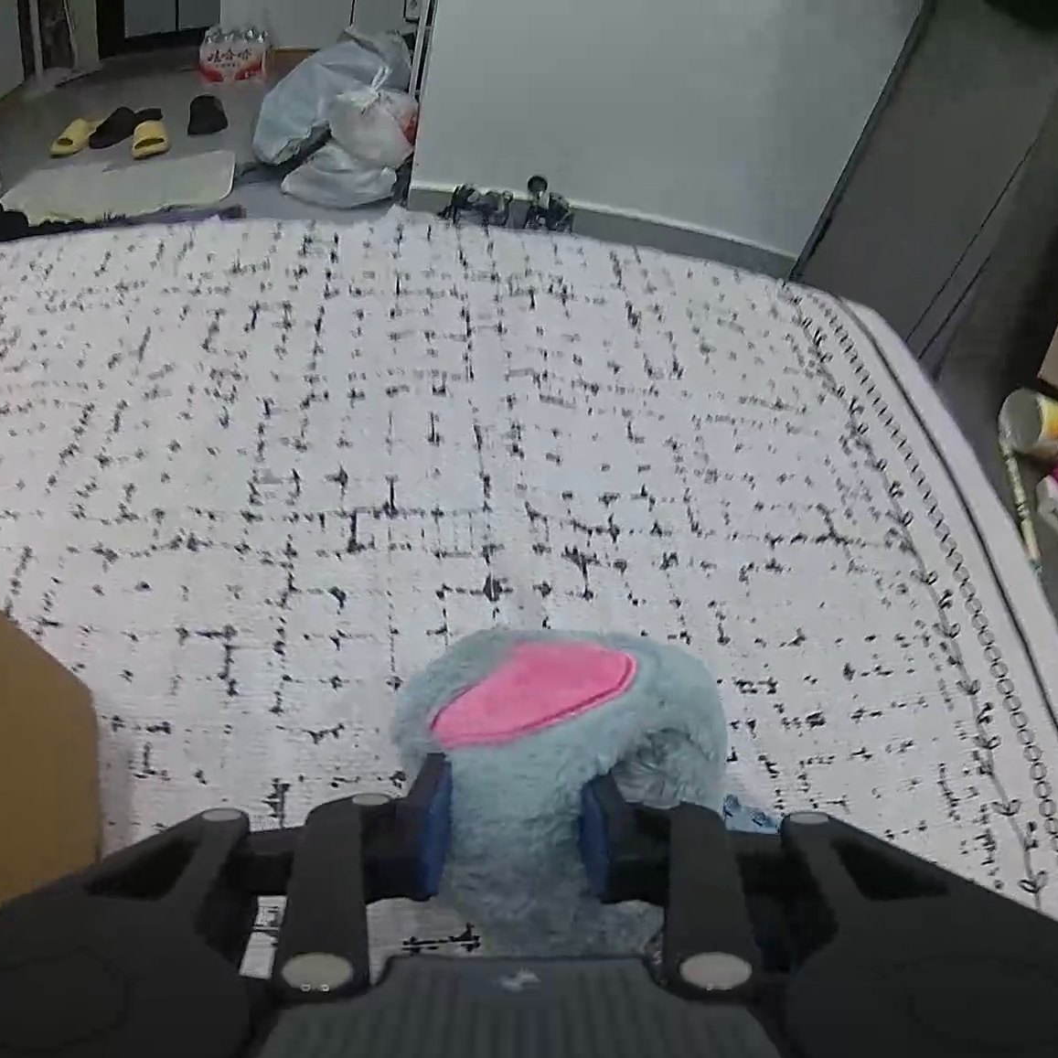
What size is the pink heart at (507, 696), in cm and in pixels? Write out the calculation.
True span ~ 4.1 cm
Endpoints: (432, 728), (617, 651)
Span in the image = sqrt((617 - 432)**2 + (728 - 651)**2) = 200 px
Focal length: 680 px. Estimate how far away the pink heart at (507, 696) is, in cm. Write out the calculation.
Depth = focal length * true span / span in the image = 680 * 4.1 / 200 = 13.9 cm
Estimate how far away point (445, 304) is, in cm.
38.4
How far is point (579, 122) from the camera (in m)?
1.112
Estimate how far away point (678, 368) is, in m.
0.389
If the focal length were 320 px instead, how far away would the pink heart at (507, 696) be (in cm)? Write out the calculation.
Depth = focal length * true span / span in the image = 320 * 4.1 / 200 = 6.6 cm
